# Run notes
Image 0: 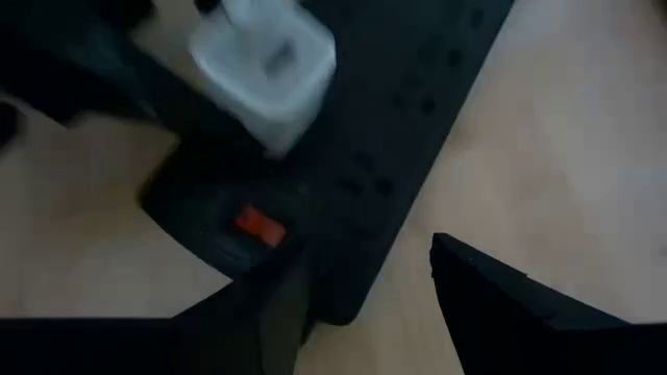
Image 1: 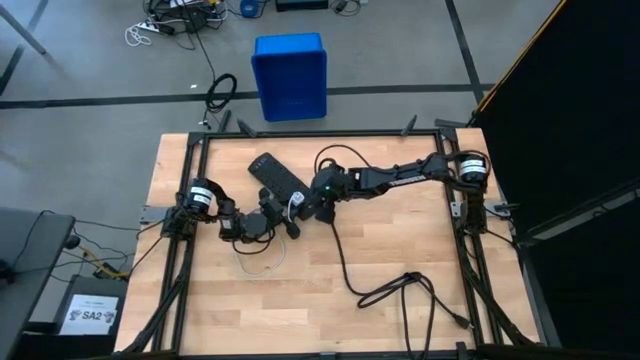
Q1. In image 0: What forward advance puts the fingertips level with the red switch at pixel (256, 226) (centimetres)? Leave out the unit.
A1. 2.5

